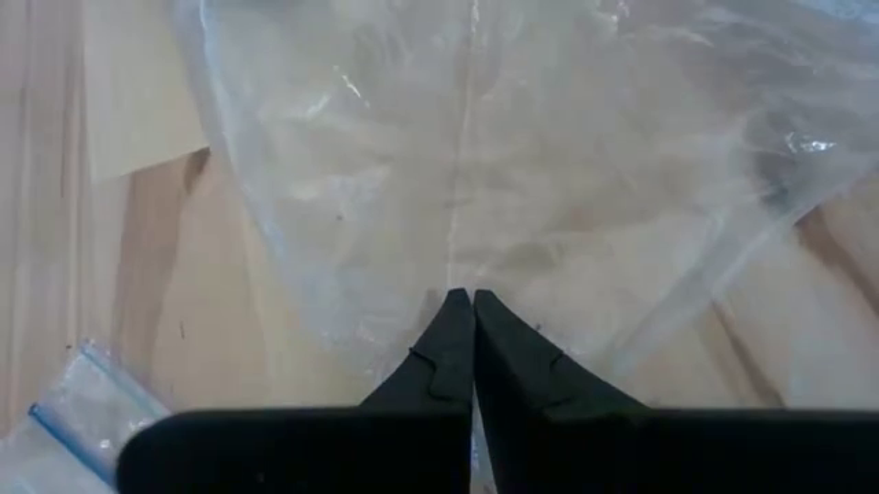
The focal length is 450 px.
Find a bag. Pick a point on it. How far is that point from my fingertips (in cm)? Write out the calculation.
Where the fingertips would meet: pixel (481, 321), depth ≈ 10.9 cm
Bag: pixel (522, 150), depth ≈ 12.2 cm
Forward = object depth - fingertip depth = 12.2 - 10.9 = 1.3 cm
Right of the fingertips ≈ 1.3 cm
Down from the fingertips ≈ -4.5 cm
Straight-line distance = sqrt(forward^2 + right^2 + down^2) = sqrt(1.3^2 + 1.3^2 + (-4.5)^2) = 4.9 cm
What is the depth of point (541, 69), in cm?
13.0
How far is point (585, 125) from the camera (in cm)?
12.1
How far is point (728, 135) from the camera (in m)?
0.113
